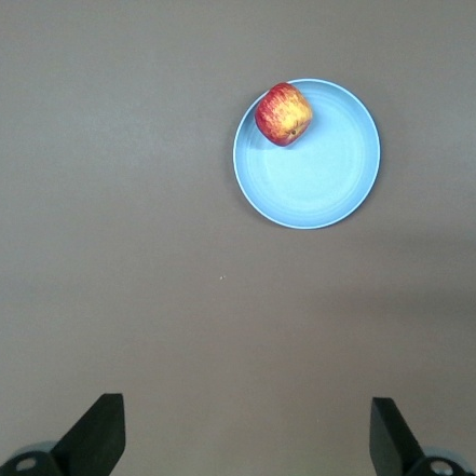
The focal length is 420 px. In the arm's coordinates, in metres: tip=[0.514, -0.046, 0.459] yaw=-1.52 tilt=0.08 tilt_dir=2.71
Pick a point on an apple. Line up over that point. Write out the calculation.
Apple: pixel (284, 113)
Where the gripper would land: (279, 255)
Error right in the picture: about 0.012 m
Error up in the picture: about 0.188 m
Picture right, in the arm's axes = (cos(yaw), sin(yaw)) = (cos(-1.52), sin(-1.52)) = (0.051, -0.999)
Picture up, in the arm's axes = (-sin(yaw), cos(yaw)) = (0.999, 0.051)
Move = error right * picture right + error up * picture up = 0.012 * (0.051, -0.999) + 0.188 * (0.999, 0.051) = (0.188, -0.002) m
Goal = tip + move = (0.514, -0.046) + (0.188, -0.002) = (0.702, -0.048) m
Distance to move = sqrt(0.188^2 + (-0.002)^2) = 0.188 m
Lined up before moving (within 0.02 m)? 0.188 >= 0.02, so no
